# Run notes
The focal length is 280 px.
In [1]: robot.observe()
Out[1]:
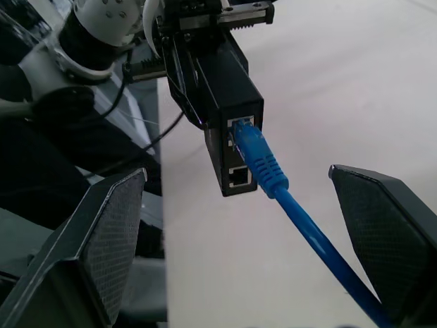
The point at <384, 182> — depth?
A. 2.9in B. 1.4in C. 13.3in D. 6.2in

A

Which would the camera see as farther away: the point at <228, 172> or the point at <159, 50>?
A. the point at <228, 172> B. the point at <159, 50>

B

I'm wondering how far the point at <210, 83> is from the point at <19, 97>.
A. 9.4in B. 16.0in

A

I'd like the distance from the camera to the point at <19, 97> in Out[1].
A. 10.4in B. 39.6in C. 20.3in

A

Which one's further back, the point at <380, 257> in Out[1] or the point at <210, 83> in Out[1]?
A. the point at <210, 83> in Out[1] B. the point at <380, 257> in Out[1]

A

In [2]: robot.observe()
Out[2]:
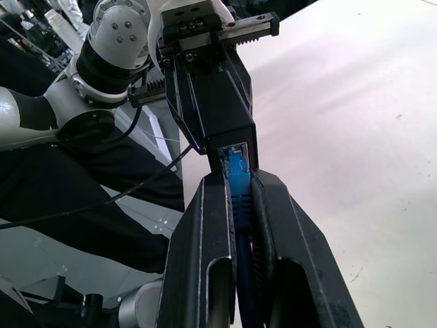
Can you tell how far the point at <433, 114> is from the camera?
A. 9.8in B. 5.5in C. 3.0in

A

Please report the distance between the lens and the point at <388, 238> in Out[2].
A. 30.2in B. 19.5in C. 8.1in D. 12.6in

C

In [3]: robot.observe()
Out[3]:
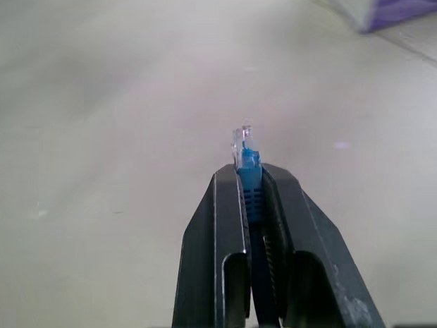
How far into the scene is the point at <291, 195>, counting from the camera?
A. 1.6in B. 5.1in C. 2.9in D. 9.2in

C

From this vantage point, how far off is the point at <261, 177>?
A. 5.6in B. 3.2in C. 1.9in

B

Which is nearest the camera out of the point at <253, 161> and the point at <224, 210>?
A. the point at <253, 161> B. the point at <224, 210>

B

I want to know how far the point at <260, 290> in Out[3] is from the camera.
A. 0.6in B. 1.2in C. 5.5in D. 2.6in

D

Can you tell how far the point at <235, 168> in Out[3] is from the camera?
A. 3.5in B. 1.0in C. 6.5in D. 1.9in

A

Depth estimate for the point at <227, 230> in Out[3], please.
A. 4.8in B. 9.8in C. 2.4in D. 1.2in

C

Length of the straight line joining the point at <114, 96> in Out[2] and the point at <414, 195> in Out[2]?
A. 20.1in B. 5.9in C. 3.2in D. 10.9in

D

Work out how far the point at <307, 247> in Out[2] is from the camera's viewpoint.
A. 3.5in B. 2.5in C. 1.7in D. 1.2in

B

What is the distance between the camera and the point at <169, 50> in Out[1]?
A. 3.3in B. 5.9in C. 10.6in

B

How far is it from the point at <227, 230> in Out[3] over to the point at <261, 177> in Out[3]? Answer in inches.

1.0in

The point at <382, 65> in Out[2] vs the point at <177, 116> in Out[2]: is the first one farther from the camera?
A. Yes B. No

A

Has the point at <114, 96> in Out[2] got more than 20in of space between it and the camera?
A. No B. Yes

A

